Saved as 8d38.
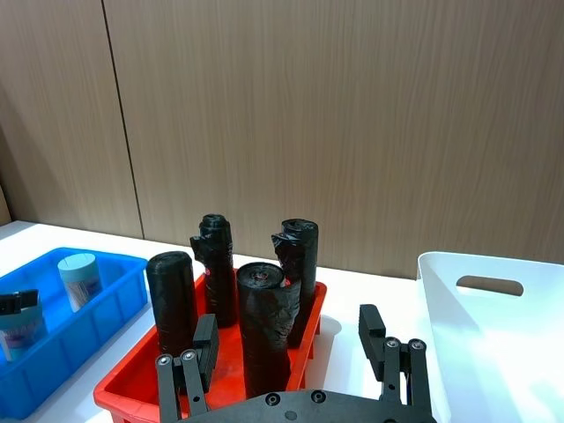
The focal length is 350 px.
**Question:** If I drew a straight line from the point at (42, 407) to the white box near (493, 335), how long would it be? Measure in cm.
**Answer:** 55.2

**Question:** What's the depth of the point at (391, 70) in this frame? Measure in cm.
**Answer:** 49.7

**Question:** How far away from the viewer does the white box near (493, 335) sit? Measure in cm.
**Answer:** 45.8

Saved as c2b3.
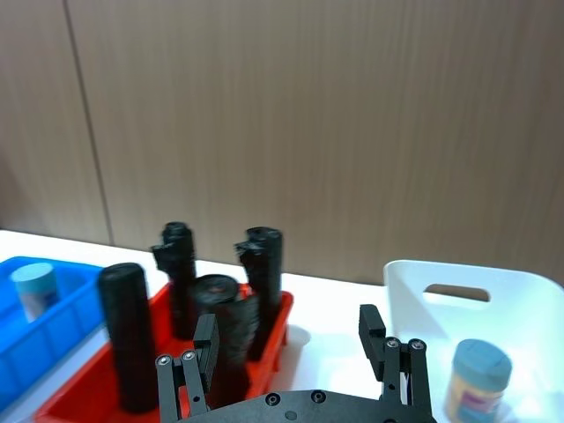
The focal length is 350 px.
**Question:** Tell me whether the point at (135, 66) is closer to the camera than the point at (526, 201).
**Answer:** no

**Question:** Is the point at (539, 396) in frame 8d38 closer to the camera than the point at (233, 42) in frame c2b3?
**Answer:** yes

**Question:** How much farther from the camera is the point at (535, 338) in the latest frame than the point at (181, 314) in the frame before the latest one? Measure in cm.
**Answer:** 6.0

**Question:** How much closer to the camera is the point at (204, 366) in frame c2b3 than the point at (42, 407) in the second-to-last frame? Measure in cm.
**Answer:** 24.0

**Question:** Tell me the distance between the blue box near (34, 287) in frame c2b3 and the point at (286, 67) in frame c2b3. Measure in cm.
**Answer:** 46.8

